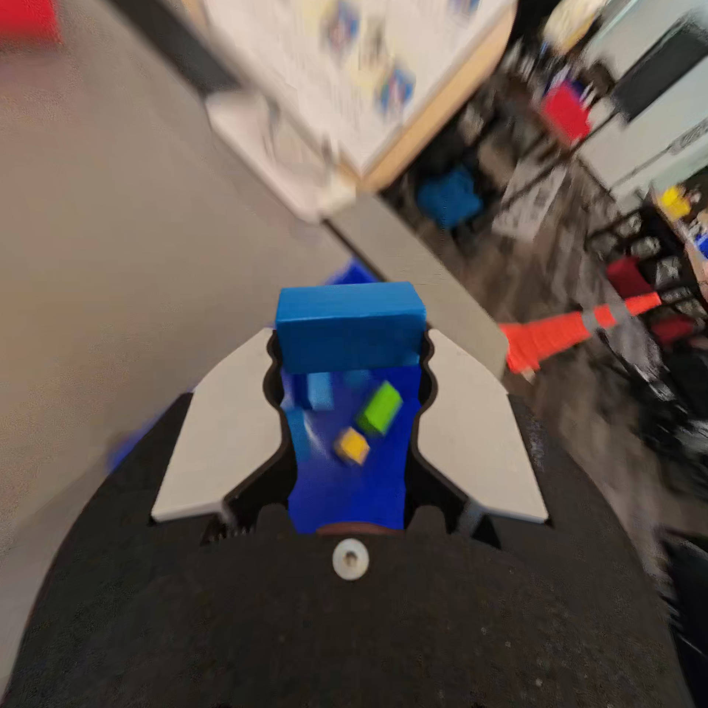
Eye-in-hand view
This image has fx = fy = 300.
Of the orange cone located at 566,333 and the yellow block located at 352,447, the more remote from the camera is the orange cone.
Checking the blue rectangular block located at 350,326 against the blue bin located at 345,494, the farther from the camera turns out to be the blue bin.
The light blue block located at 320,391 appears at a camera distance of 338 millimeters.
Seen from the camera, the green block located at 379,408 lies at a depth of 371 millimeters.
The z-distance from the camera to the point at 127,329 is 295 millimeters.
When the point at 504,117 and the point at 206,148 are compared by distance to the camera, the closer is the point at 206,148.
